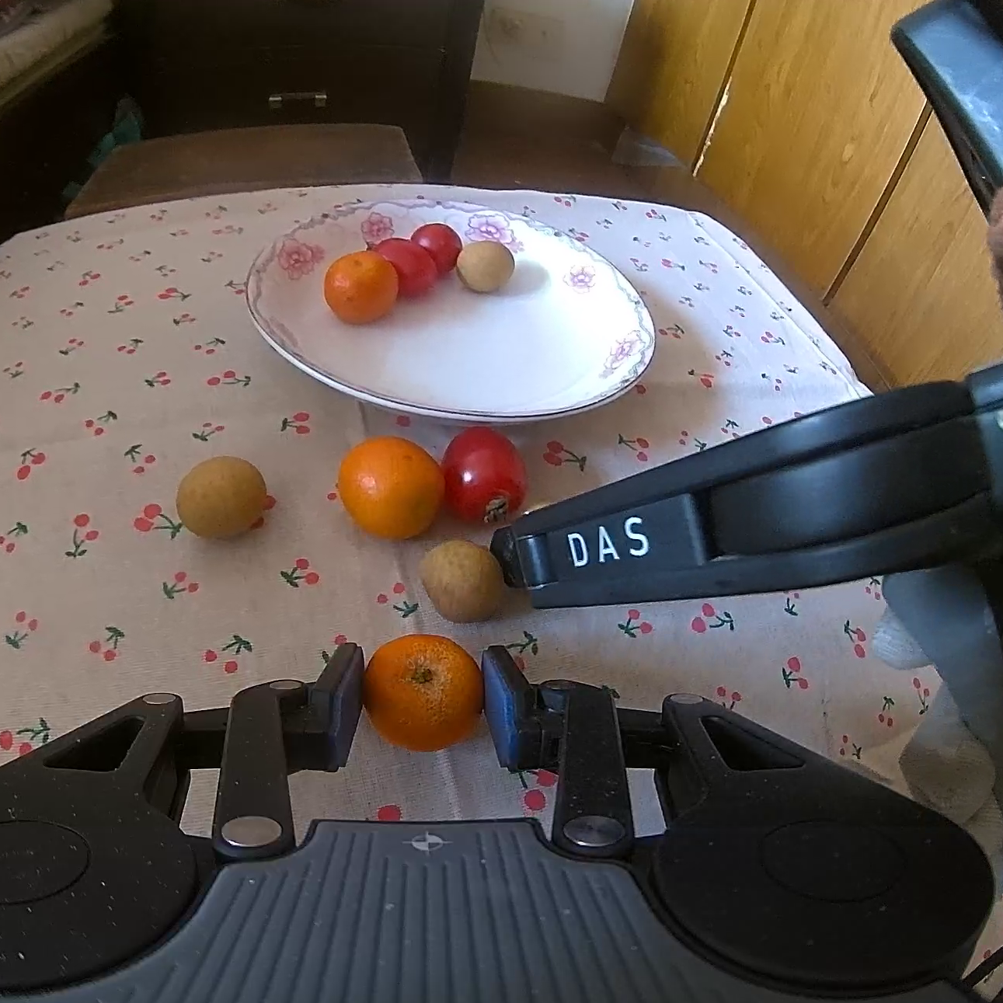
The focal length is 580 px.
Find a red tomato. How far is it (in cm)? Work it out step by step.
Position in the image: (486, 475)
Edges: (484, 428), (484, 521)
Apparent size = 521 - 428 = 93 px
True size ≈ 3.3 cm
Distance = focal length × true size / apparent size = 580 × 3.3 / 93 = 20.6 cm
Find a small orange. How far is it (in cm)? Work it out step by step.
Position in the image: (421, 681)
Edges: (423, 634), (423, 750)
Apparent size = 750 - 634 = 116 px
True size ≈ 3.0 cm
Distance = focal length × true size / apparent size = 580 × 3.0 / 116 = 15.0 cm
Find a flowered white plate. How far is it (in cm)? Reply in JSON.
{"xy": [564, 338], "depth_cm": 27.1}
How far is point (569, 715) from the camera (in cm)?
9.3
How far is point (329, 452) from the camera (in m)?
0.222
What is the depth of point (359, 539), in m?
0.202
